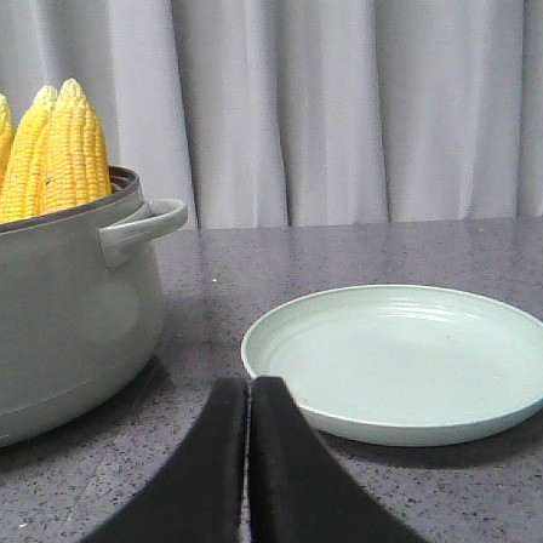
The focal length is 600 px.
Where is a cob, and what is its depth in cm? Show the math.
Pixel: (76, 158)
Endpoints: (48, 144), (106, 151)
Size in the image = sqrt((106 - 48)^2 + (151 - 144)^2) = 58 px
Physical size: about 3.9 cm
Depth = focal length * physical size / size in the image = 600 * 3.9 / 58 = 40.3 cm
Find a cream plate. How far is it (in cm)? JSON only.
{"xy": [384, 364], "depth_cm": 40.4}
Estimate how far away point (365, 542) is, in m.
0.066
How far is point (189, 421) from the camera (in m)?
0.369
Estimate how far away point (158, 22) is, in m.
0.725
